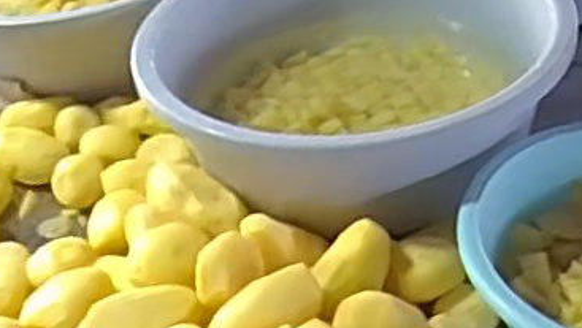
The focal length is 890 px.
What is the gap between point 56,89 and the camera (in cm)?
103.6

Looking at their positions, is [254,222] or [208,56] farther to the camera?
[208,56]

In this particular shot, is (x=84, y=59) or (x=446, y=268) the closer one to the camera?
(x=446, y=268)

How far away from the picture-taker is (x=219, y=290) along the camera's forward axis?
2.273ft

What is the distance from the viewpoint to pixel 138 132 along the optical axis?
98.5cm

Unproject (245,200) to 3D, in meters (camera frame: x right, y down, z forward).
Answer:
(-0.042, 0.033, 0.815)

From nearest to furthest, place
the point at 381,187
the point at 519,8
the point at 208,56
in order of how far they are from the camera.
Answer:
the point at 381,187 → the point at 519,8 → the point at 208,56

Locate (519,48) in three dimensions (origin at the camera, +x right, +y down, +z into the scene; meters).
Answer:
(0.238, -0.120, 0.918)

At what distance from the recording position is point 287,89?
0.976 m

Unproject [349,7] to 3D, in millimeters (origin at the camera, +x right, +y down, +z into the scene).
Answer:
(68, -181, 1027)

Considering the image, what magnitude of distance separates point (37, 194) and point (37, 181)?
0.064 feet

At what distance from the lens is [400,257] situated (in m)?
0.726

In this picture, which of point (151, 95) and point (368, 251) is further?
point (151, 95)

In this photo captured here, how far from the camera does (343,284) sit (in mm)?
685

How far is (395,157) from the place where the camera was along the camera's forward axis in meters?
0.765

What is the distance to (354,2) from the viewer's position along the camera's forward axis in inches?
40.30

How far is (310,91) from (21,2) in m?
0.427

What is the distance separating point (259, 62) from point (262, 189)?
29.0 cm

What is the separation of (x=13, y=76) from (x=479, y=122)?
56.3 centimetres

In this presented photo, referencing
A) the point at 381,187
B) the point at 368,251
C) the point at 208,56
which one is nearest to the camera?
the point at 368,251

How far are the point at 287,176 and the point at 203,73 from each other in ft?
0.949

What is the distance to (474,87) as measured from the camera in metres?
0.953

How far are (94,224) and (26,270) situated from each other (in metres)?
0.076
